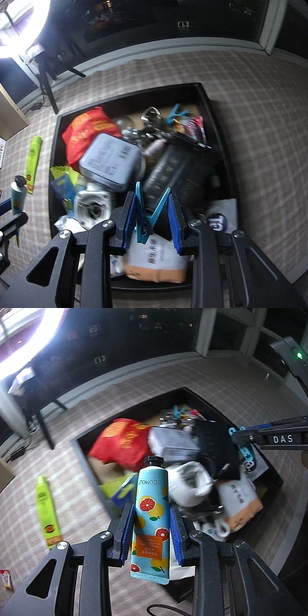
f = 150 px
**Question:** Where along the depth axis is the spot at pixel <258, 168>, counting from the camera, in millimeters? Roughly is fine.
**Answer:** 221 mm

**Question:** the pale grey sill at <174, 42> or the spot at pixel <185, 244> nearer to camera
**Answer:** The spot at pixel <185, 244>

**Question:** What's the camera's distance to the spot at pixel <155, 94>, in millimeters? Roughly is fine.
**Answer:** 263 mm

**Question:** Depth of the spot at pixel <144, 282> from the viewer, in millimeters? Roughly is fine.
**Answer:** 150 mm

**Question:** distance the spot at pixel <147, 168> and the pale grey sill at <174, 42>
[millimeters] Roughly is fine.
**Answer:** 414 mm

**Question:** What is the distance between the camera and the spot at pixel <154, 177>, in millimeters? Roughly is fine.
**Answer:** 192 mm

